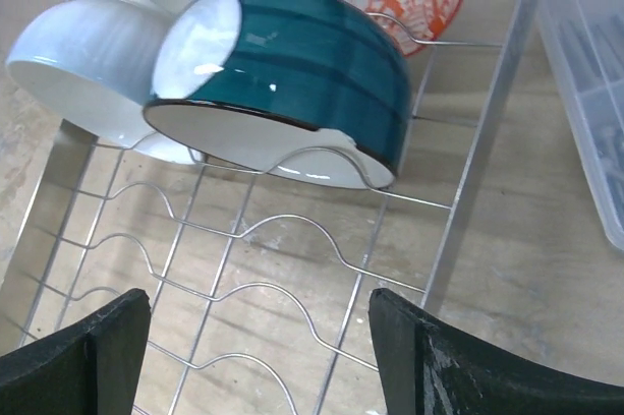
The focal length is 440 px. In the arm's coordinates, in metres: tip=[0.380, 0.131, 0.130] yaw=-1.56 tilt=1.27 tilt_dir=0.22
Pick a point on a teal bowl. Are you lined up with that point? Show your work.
Teal bowl: at (281, 83)
Spot straight below the gripper: (378, 333)
Gap right in the picture: about 0.018 m, after correcting for the viewing angle (in raw pixels, the point is left of the landing spot)
Gap up in the picture: about 0.069 m
Picture right, in the arm's axes = (cos(yaw), sin(yaw)) = (cos(-1.56), sin(-1.56)) = (0.011, -1.000)
Picture up, in the arm's axes = (-sin(yaw), cos(yaw)) = (1.000, 0.011)
Move = gap right * picture right + gap up * picture up = 0.018 * (0.011, -1.000) + 0.069 * (1.000, 0.011) = (0.069, -0.017) m
Goal = tip + move = (0.380, 0.131) + (0.069, -0.017) = (0.449, 0.114) m
Length of the move = sqrt(0.069^2 + (-0.017)^2) = 0.071 m
Lined up (within 0.02 m)? 0.071 >= 0.02, so no
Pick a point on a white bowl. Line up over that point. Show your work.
White bowl: at (82, 53)
Spot straight below the gripper: (378, 333)
Gap right in the picture: about -0.091 m
Gap up in the picture: about 0.129 m
Picture right, in the arm's axes = (cos(yaw), sin(yaw)) = (cos(-1.56), sin(-1.56)) = (0.011, -1.000)
Picture up, in the arm's axes = (-sin(yaw), cos(yaw)) = (1.000, 0.011)
Move = gap right * picture right + gap up * picture up = -0.091 * (0.011, -1.000) + 0.129 * (1.000, 0.011) = (0.128, 0.092) m
Goal = tip + move = (0.380, 0.131) + (0.128, 0.092) = (0.508, 0.223) m
Length of the move = sqrt(0.128^2 + 0.092^2) = 0.158 m
Lined up before the move (within 0.02 m)? 0.158 >= 0.02, so no
